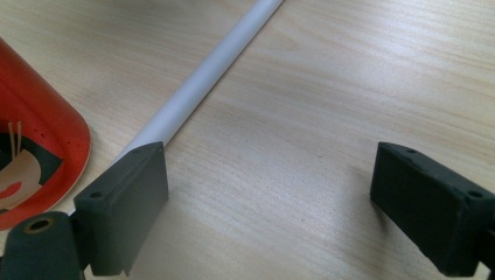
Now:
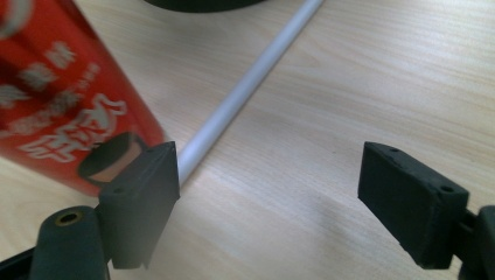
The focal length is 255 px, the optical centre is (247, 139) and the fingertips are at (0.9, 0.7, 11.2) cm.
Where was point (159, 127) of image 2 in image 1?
[84, 127]
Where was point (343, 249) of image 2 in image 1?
out of view
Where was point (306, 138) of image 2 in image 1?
[284, 138]
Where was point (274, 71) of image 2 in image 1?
[245, 55]
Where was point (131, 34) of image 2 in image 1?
[61, 9]
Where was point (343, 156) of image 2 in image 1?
[332, 162]
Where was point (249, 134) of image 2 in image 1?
[209, 135]
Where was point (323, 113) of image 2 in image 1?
[305, 107]
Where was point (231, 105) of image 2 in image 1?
[188, 97]
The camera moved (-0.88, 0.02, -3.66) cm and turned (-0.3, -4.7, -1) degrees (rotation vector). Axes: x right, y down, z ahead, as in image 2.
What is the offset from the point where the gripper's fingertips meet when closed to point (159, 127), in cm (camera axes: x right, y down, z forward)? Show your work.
Same point in image 1: (84, 127)
Lens distortion: small
Without the rotation = (84, 127) rotated by (0.3, 4.7, 1) degrees = (112, 124)
Disparity in x = 112 - 159 = -47 px
Pixels from centre = 112 - 247 = -135 px
Depth = (focal length * move right - pixels from centre * move ahead) / disparity = (255 * (-0.88) - (-135) * (-3.66)) / (-47) = (-224.4 - 494.1) / (-47) = -718.5 / (-47) = 15.3 cm
Right of the camera = (x - centre x) * depth / focal length = (159 - 247) * 15.3 / 255 = -5.3 cm
Down from the camera = (y - centre y) * depth / focal length = (127 - 139) * 15.3 / 255 = -0.7 cm
From the fingertips = (right, down, depth) - fingertips = (-5.3, -0.7, 15.3) - (0.9, 0.7, 11.2) = (-6.2, -1.4, 4.1) cm
Between the fingers? no
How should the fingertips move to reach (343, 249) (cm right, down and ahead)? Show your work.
Same point in image 1: out of view, so can't triangulate
Depth by eye ~ 12.1 cm
Right of the camera = (x - centre x) * depth / focal length = (343 - 247) * 12.1 / 255 = 4.6 cm
Down from the camera = (y - centre y) * depth / focal length = (249 - 139) * 12.1 / 255 = 5.2 cm
From the fingertips = (right, down, depth) - fingertips = (4.6, 5.2, 12.1) - (0.9, 0.7, 11.2) = (3.7, 4.5, 0.9) cm
Between the fingers? no
